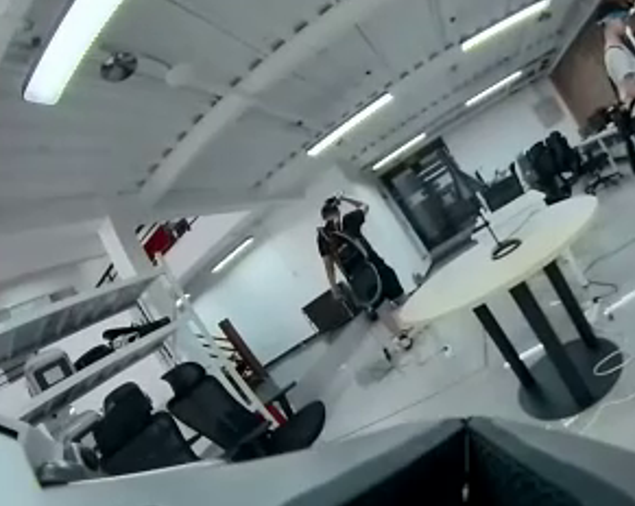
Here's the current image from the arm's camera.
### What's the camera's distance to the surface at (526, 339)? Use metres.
1.747 m

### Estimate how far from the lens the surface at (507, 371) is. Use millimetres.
1615 mm

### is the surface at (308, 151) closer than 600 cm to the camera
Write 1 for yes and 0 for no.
1

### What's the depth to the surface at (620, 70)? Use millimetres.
1298 mm

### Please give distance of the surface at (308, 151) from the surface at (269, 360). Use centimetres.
381.0 cm

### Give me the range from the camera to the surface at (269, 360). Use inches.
240.5 in

